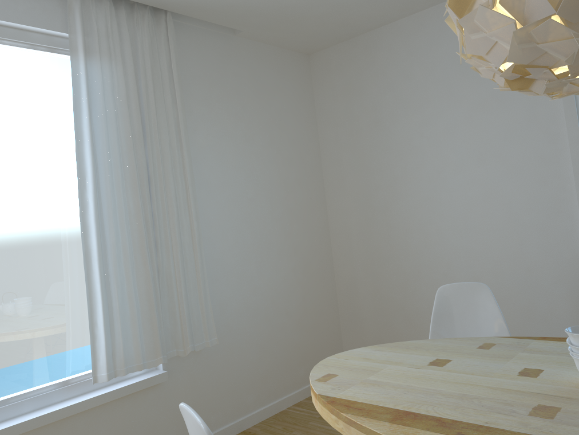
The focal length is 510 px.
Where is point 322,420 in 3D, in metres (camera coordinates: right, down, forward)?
(0.22, 1.32, 3.41)

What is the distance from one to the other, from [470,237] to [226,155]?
1.76m

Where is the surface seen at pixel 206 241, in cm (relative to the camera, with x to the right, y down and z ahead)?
(-54, 15, 329)

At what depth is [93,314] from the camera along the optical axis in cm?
266

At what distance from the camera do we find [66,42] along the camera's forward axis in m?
2.76

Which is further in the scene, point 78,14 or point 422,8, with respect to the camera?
point 422,8

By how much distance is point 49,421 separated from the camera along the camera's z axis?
97.1 inches

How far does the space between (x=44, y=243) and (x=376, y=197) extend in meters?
2.34

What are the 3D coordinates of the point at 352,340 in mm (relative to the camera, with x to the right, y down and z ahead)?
(508, 989, 4179)

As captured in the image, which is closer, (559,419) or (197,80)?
(559,419)

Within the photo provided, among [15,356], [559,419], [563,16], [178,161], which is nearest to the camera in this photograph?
[563,16]

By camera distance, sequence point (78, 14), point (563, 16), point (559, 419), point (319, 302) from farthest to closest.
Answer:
1. point (319, 302)
2. point (78, 14)
3. point (559, 419)
4. point (563, 16)

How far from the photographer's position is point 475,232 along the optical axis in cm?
342

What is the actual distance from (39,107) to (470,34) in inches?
87.9

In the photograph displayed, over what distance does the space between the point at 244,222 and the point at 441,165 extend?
1441mm

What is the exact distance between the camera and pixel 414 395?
65.1 inches

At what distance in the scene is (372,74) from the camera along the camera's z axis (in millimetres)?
3859

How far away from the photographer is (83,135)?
2.69 m

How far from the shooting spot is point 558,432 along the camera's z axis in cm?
130

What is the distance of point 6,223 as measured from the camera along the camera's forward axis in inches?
98.8

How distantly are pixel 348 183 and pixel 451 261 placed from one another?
1017 mm

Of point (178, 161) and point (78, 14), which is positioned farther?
point (178, 161)

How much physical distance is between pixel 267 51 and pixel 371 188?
4.39ft
